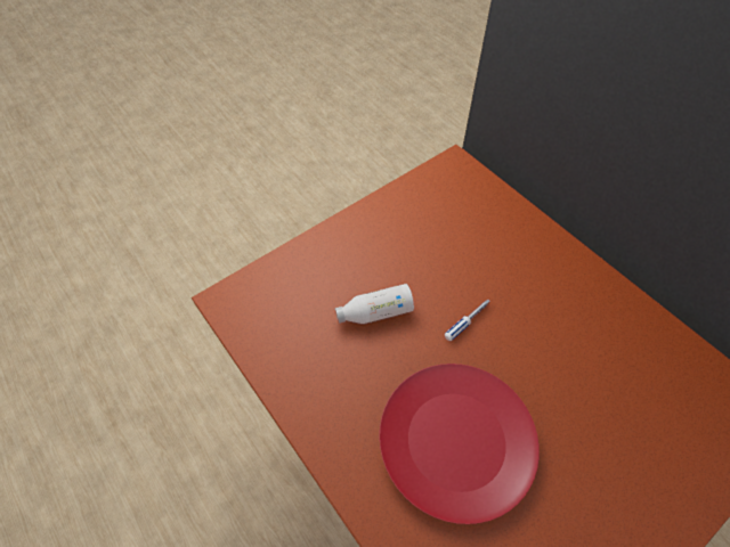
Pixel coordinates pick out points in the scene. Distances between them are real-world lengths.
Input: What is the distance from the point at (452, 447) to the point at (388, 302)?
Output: 28.4 centimetres
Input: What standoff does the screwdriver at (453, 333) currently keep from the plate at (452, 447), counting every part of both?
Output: 5.6 centimetres
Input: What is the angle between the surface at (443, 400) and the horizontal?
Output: 1°
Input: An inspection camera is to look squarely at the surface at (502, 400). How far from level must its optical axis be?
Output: 70°
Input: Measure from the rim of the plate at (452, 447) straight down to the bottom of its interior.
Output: 2.0 centimetres
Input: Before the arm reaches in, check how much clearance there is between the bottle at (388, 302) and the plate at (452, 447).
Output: 12.1 centimetres
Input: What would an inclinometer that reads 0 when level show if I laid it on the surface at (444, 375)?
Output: 22°
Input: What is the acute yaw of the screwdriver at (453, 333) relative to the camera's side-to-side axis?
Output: 42°
